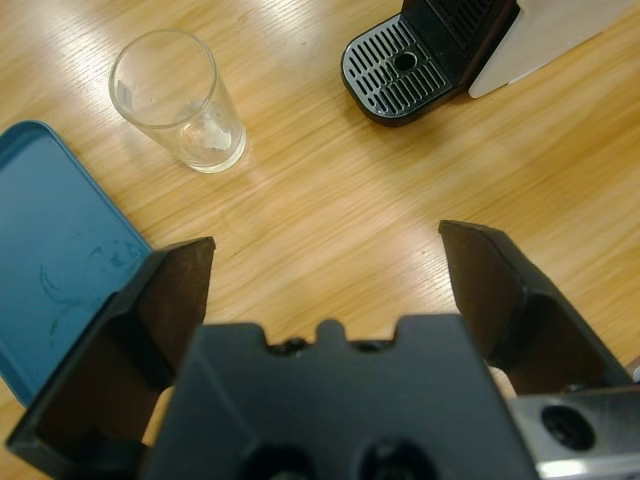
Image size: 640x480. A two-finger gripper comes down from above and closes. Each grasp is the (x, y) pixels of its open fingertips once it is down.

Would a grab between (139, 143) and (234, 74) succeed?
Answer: Yes

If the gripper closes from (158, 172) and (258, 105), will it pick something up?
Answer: No

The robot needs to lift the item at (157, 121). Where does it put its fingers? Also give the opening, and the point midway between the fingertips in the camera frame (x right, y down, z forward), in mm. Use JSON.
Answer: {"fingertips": [[129, 133], [228, 65]], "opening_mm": 90, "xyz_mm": [-111, -121, 223]}

